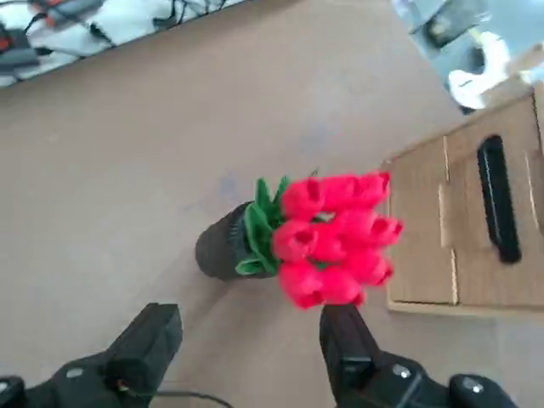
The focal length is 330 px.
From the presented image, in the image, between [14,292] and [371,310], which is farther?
[371,310]

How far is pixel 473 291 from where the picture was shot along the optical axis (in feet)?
1.665

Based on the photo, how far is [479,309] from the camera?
491 millimetres

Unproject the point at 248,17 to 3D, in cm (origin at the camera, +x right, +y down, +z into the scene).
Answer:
(-5.5, -40.4, 69.4)

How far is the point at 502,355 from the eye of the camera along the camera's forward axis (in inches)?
30.64

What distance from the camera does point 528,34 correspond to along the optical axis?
102.16 inches

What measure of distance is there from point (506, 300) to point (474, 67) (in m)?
2.521

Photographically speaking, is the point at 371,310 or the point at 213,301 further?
the point at 371,310

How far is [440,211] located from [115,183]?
56.1 cm

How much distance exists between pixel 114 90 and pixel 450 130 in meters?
0.600

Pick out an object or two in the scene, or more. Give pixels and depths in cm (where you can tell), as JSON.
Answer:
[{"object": "vase", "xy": [223, 248], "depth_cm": 40.4}, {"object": "blooms", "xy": [336, 240]}]

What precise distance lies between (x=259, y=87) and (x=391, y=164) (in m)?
0.335

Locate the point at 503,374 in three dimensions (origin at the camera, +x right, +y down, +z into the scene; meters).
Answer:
(0.537, 0.391, 0.764)

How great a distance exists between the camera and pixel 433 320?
716mm

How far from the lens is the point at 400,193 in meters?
0.695

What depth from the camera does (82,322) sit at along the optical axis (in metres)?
0.460

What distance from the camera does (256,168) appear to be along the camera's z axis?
2.045 feet

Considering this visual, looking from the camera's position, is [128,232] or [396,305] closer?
[128,232]
